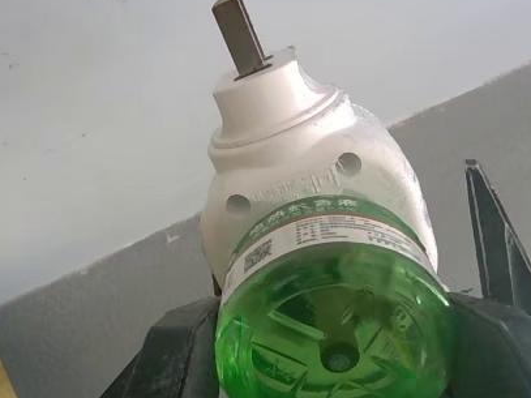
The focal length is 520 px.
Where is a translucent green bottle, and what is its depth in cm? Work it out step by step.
Location: (335, 336)
Opposite edges: (222, 304), (453, 337)
Apparent span = √((453 - 222)² + (337 - 304)²) = 233 px
True span ≈ 4.0 cm
Distance from the camera = focal length · true span / apparent span = 520 · 4.0 / 233 = 8.9 cm
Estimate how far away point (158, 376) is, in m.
0.07
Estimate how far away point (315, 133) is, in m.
0.10
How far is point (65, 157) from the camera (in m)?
0.34
